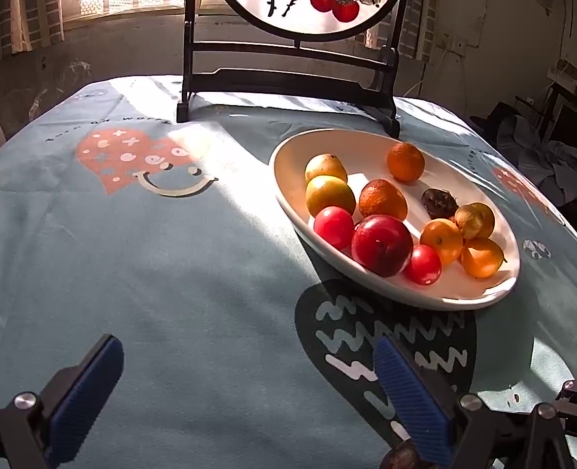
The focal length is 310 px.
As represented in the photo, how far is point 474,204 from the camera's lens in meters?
0.276

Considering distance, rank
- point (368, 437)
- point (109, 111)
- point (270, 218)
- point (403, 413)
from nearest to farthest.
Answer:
point (403, 413)
point (368, 437)
point (270, 218)
point (109, 111)

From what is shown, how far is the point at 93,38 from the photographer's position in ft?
2.527

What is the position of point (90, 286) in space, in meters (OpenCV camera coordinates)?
(-0.129, 0.033, 0.174)

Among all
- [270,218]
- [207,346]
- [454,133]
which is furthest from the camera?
[454,133]

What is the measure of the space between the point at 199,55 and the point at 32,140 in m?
0.800

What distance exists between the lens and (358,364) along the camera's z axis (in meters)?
0.174

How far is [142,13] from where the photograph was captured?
0.775 m

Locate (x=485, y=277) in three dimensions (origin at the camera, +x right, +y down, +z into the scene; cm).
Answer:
(17.1, 3.4, 22.7)

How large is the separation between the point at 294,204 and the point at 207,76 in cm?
31.5

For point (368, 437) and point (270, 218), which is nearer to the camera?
point (368, 437)

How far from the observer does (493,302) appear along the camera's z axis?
0.186 m

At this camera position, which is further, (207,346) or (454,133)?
(454,133)

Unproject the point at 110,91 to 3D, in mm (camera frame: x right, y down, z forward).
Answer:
(-332, -283, 485)

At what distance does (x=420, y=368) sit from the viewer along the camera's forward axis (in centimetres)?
8.8

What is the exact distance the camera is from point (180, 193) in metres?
0.267

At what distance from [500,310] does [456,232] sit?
0.084 meters

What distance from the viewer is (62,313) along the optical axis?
153 millimetres

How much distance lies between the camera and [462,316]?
211mm

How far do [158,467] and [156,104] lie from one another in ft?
1.607

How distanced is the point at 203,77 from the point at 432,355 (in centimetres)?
47.4

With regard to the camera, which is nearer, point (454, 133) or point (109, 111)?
point (109, 111)

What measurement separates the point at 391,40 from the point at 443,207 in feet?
1.147
